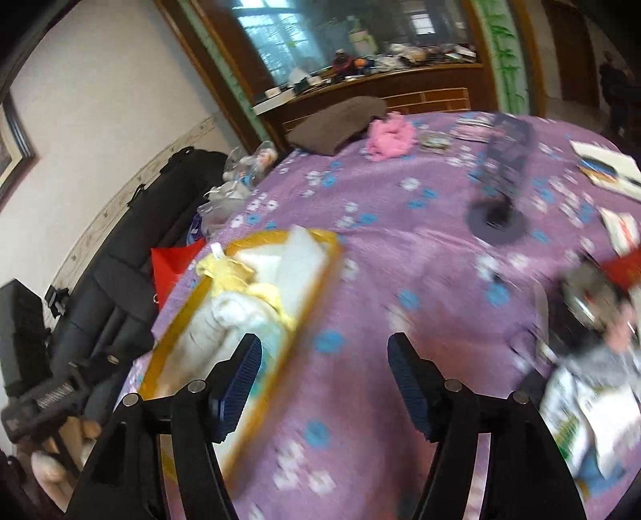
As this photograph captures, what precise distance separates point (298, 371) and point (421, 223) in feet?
0.656

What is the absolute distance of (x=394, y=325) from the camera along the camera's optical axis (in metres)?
0.203

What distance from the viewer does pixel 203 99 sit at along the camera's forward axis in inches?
50.03

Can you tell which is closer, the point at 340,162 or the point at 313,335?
the point at 313,335

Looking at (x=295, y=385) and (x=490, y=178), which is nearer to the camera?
(x=295, y=385)

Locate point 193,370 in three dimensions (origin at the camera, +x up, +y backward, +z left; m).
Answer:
(-0.102, -0.228, 0.139)

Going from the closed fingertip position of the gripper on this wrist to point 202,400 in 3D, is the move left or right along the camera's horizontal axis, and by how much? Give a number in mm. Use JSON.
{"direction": "left", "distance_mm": 41}

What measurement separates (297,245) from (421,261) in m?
0.123

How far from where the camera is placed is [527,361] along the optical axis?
13.3 centimetres

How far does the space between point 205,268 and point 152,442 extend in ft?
0.943

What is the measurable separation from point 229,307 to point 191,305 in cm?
8.5

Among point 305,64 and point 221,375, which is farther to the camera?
point 305,64

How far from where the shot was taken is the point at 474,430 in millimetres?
48

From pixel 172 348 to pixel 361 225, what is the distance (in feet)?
0.904

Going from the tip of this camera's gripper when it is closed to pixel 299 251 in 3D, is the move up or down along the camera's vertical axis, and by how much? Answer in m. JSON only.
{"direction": "up", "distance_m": 0.060}

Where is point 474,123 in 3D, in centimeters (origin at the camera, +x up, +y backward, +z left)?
(30.3, -35.6, -30.1)

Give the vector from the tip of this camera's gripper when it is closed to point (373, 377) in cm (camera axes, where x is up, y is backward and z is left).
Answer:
(-4.4, -5.3, -3.9)

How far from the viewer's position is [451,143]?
34.7 cm

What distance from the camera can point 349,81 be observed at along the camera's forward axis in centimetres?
84.1

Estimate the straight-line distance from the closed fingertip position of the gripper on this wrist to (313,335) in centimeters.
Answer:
10.0

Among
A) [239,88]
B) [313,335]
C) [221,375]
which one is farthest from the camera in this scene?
[239,88]

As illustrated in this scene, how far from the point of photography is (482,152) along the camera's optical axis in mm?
311

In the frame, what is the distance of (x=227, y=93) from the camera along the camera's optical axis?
117.7 cm

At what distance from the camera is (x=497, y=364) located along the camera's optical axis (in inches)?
5.70

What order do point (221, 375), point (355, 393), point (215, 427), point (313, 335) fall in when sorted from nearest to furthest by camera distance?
point (215, 427) < point (221, 375) < point (355, 393) < point (313, 335)

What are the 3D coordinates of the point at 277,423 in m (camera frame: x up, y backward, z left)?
(-0.125, -0.181, 0.038)

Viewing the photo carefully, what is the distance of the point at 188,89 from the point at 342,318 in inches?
73.49
